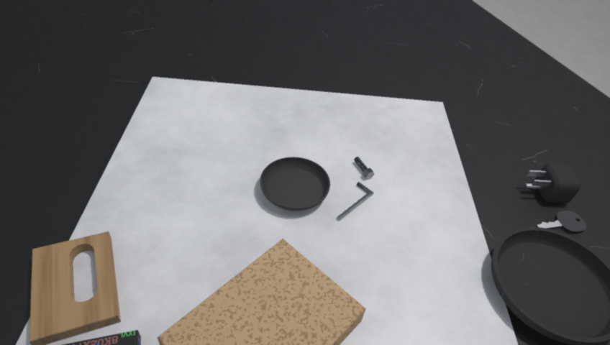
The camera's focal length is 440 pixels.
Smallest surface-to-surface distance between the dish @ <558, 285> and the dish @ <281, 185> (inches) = 5.6
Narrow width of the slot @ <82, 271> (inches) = 0.7
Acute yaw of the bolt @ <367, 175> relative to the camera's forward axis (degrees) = 31
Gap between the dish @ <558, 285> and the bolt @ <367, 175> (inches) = 4.8
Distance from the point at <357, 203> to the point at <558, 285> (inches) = 6.7
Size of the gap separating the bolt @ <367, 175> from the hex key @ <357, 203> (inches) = 0.3
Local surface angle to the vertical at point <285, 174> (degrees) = 90
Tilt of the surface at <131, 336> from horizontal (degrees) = 0
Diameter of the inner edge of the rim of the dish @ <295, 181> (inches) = 2.4
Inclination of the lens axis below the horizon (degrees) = 45
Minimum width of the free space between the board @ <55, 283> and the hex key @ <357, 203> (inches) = 7.1
